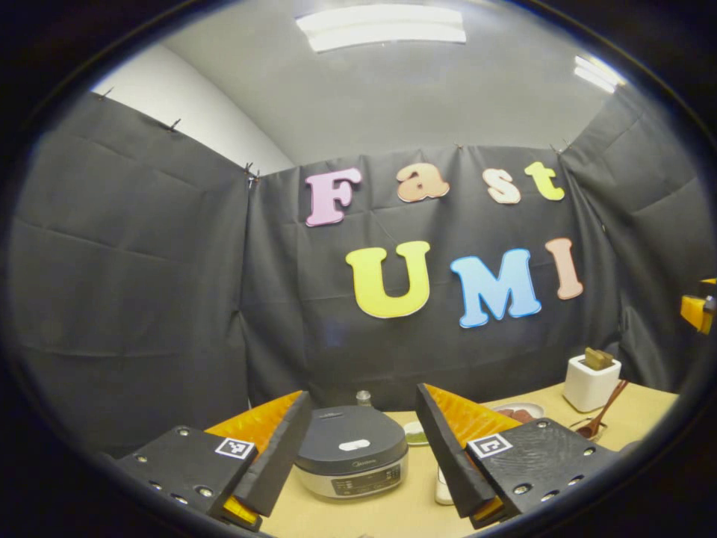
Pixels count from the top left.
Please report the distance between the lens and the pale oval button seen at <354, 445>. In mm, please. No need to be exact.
312mm
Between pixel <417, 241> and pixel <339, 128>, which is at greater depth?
pixel <339, 128>
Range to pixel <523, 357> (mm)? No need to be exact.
744mm
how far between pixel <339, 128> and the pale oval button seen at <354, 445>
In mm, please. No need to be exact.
3058mm
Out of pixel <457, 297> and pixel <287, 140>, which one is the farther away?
pixel <287, 140>
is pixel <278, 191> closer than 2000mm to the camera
yes
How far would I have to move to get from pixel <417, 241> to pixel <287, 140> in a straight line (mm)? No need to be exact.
2653mm
